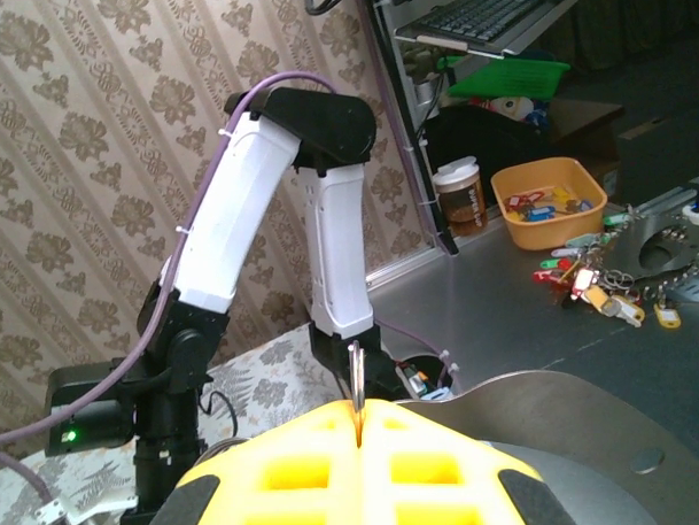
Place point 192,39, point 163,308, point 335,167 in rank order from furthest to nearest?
point 192,39
point 335,167
point 163,308

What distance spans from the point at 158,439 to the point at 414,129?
611 millimetres

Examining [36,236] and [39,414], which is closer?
[36,236]

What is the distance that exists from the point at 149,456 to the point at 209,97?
0.521 meters

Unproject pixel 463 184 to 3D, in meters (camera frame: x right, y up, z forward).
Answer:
(0.212, 0.146, 0.833)

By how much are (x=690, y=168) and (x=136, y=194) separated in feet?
8.445

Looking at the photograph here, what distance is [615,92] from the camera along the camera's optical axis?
336.6cm

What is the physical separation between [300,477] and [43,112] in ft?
2.440

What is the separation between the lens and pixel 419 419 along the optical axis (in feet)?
0.264

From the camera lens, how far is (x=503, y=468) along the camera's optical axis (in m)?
0.064

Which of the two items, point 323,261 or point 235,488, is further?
point 323,261

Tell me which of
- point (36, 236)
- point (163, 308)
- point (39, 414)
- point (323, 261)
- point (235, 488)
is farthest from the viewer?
point (39, 414)

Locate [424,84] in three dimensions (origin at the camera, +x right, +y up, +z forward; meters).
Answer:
(0.126, 0.302, 0.753)

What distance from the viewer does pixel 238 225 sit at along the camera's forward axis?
1.337 feet

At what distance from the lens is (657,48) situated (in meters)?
3.886

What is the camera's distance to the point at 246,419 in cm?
67.2

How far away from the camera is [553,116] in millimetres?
1362

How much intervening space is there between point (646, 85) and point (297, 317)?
3620mm

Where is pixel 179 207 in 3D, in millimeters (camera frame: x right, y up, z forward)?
(-282, 92, 740)

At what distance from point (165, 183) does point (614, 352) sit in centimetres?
69.3

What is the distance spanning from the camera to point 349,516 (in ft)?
0.184

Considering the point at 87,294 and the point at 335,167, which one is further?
the point at 87,294

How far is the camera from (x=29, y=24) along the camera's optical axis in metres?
0.585
